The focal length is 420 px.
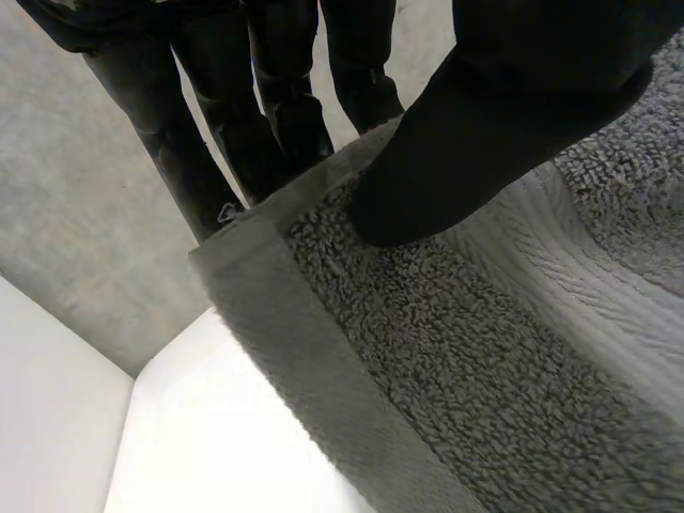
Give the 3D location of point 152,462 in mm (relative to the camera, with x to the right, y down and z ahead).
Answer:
(-192, 204, 419)

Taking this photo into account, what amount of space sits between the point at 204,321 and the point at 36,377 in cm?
22.2

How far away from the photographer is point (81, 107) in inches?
21.87

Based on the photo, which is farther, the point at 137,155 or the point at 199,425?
the point at 137,155

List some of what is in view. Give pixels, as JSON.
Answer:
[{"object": "terry cloth", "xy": [461, 353]}]

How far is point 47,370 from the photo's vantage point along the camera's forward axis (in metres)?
0.500

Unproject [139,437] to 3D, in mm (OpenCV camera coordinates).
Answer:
(-235, 205, 480)

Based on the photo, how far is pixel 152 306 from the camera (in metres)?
0.647

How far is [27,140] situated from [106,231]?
0.147 metres

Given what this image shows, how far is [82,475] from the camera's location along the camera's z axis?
1.393 ft

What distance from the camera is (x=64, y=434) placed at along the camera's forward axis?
0.448m

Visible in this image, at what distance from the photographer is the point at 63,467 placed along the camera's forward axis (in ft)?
1.361

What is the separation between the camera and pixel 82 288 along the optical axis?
0.608m

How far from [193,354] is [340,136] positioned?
1.319 feet

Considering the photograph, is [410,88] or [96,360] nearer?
[96,360]

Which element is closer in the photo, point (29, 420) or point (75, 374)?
point (29, 420)

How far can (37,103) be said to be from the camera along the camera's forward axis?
0.538 metres

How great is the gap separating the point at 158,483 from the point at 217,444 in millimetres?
72
